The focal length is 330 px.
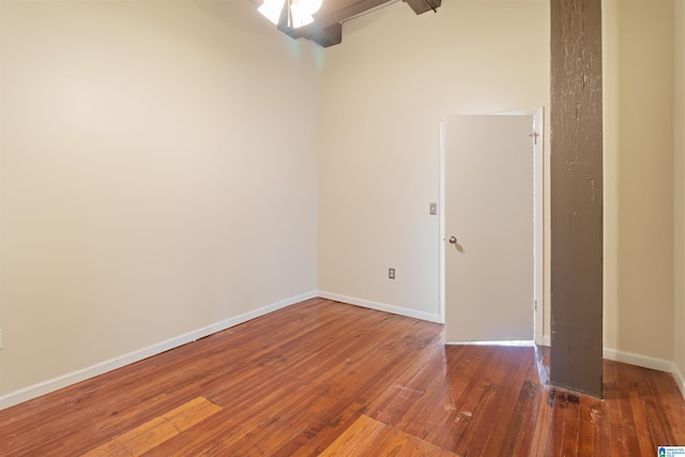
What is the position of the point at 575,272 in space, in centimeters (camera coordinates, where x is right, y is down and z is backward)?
(148, 28, -213)

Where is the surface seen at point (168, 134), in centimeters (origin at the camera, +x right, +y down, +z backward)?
(-144, -78, -278)

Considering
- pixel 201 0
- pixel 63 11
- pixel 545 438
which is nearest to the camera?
pixel 545 438

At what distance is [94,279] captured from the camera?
2400mm

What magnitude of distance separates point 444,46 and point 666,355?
3095mm

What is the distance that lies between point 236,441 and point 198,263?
66.8 inches

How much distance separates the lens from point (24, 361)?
2.09m

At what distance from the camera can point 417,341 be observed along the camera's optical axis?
2.95 m

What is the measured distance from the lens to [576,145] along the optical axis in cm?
209

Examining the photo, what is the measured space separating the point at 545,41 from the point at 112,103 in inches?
134

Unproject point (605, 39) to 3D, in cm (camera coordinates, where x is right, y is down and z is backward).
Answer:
(196, -142, -250)

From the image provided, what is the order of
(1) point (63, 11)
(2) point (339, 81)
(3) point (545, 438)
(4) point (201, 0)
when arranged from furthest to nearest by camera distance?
(2) point (339, 81) > (4) point (201, 0) > (1) point (63, 11) > (3) point (545, 438)

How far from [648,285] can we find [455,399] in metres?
1.69

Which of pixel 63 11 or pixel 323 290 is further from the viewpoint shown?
pixel 323 290

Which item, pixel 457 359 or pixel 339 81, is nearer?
pixel 457 359

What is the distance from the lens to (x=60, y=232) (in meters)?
2.23

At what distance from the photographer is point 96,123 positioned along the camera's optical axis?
236 cm

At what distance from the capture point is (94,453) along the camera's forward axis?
1663 millimetres

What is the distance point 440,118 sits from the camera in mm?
3299

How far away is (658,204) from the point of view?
7.77 ft

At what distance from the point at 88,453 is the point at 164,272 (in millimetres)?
1375

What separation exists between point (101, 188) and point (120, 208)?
0.59 ft

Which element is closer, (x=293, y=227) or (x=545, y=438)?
(x=545, y=438)
